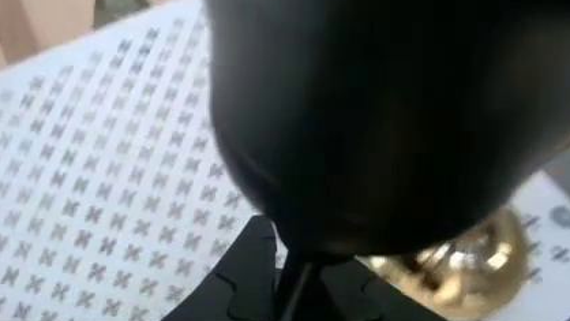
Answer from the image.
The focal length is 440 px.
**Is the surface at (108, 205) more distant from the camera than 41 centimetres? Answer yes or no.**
no

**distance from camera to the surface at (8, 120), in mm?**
about 197 millimetres

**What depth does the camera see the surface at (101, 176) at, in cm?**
about 18.6 centimetres

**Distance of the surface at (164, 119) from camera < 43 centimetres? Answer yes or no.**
yes

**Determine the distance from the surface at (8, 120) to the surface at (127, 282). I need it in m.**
about 0.102 metres

